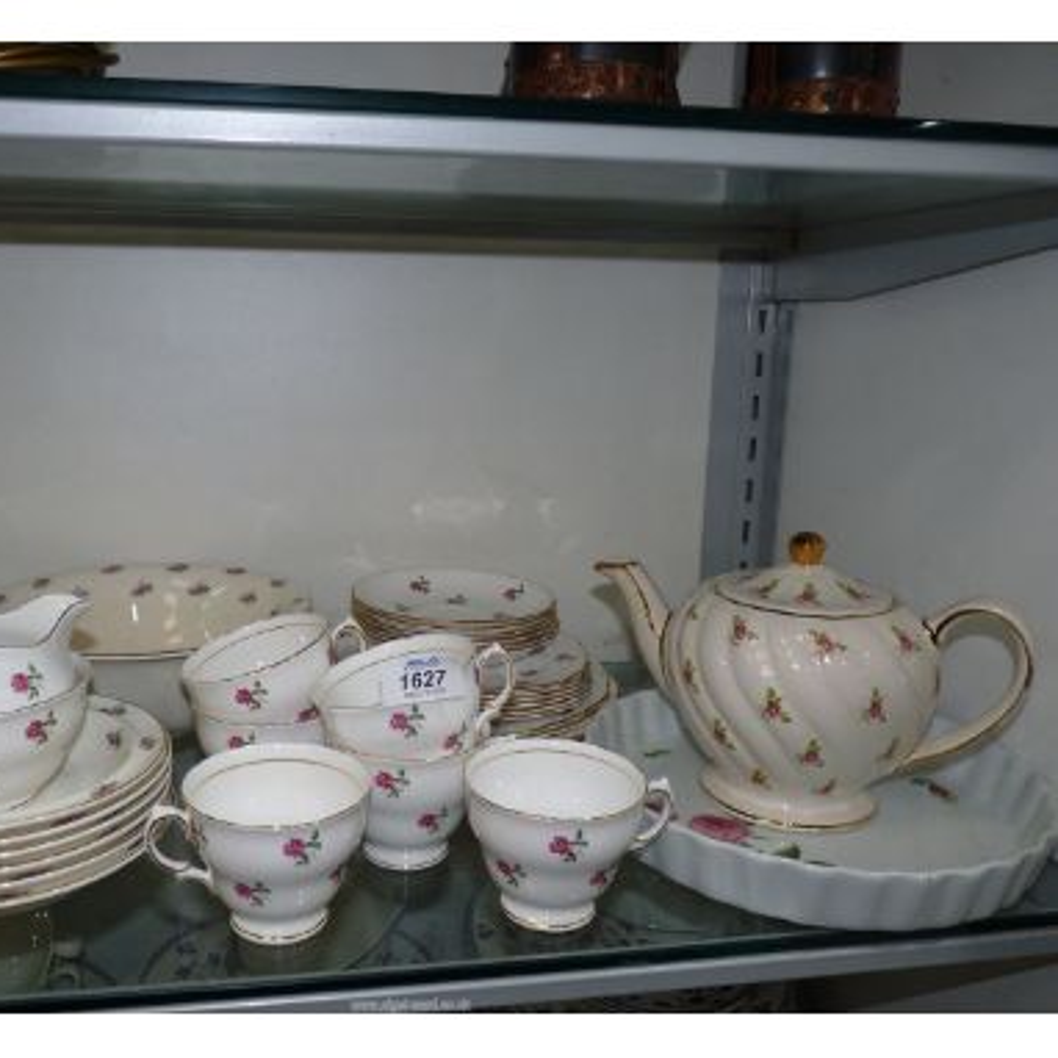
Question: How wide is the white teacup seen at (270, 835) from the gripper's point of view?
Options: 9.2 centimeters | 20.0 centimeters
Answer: 9.2 centimeters

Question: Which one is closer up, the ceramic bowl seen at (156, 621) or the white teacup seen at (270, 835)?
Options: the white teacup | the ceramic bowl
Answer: the white teacup

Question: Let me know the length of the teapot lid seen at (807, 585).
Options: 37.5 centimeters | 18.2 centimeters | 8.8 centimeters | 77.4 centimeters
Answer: 8.8 centimeters

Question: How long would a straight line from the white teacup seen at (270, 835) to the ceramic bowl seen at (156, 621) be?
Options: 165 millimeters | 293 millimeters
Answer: 293 millimeters

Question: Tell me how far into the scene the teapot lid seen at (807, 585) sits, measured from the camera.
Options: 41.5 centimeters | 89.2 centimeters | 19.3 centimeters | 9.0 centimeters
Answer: 89.2 centimeters

